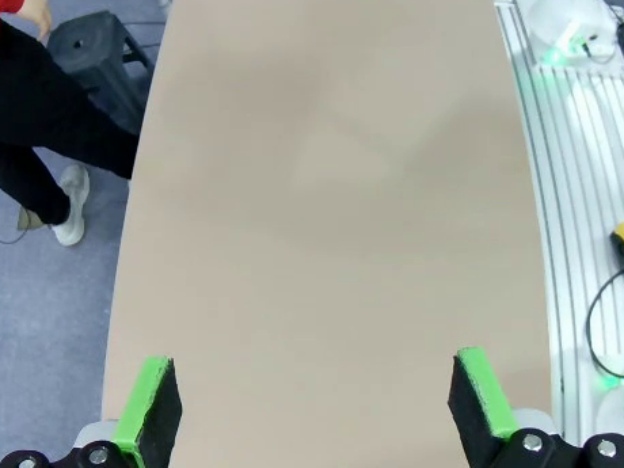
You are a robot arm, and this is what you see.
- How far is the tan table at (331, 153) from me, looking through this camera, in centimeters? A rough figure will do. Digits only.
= 71
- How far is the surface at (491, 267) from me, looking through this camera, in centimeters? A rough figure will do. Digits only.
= 64
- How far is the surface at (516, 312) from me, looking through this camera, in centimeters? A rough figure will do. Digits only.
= 62
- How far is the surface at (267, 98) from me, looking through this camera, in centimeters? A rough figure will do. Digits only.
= 75
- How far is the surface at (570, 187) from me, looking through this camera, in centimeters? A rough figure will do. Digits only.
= 82
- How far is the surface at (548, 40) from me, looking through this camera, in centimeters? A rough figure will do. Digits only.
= 91
